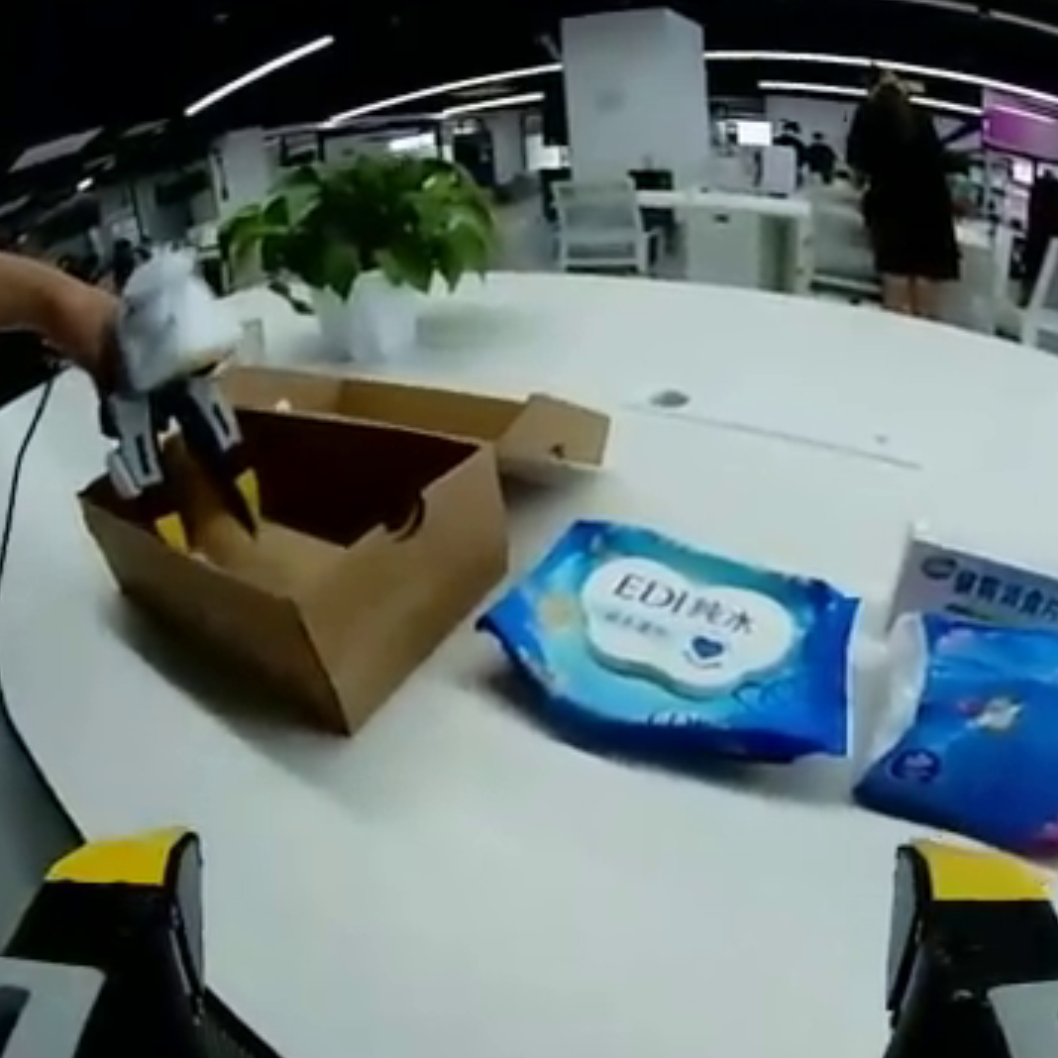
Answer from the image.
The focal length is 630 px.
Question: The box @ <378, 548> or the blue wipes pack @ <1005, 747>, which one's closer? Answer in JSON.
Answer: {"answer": "blue wipes pack"}

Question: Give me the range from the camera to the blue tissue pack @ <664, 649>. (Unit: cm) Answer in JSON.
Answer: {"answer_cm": 29.2}

